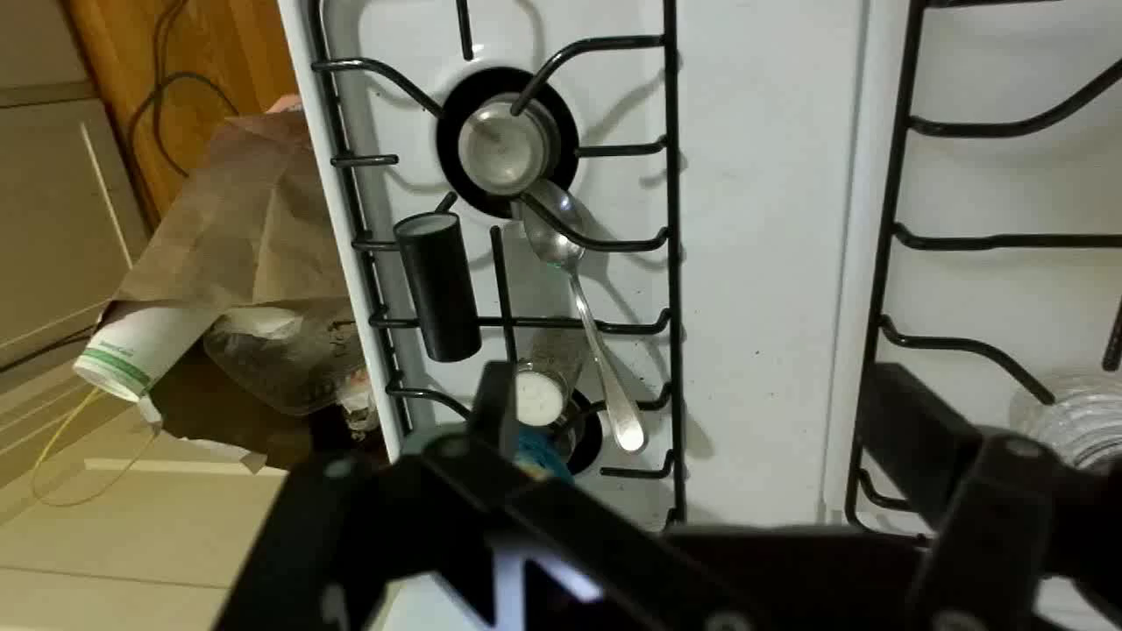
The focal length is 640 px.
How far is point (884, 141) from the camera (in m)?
0.358
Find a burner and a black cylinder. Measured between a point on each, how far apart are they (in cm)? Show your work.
Burner: at (500, 147), depth ~ 42.6 cm
Black cylinder: at (426, 233), depth ~ 38.3 cm
Offset in the image plane ~ 7.4 cm
Depth offset = 42.6 - 38.3 = 4.3 cm
Distance = sqrt(offset in the image plane**2 + depth offset**2) = sqrt(7.4**2 + 4.3**2) = 8.6 cm
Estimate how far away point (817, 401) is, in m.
0.447
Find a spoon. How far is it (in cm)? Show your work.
Location: (558, 252)
Opposite edges: (541, 179), (639, 449)
Size in pixels = sqrt((639 - 541)**2 + (449 - 179)**2) = 287 px
Real size ~ 19.2 cm
Depth = focal length * real size / size in pixels = 640 * 19.2 / 287 = 42.8 cm
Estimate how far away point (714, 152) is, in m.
0.396
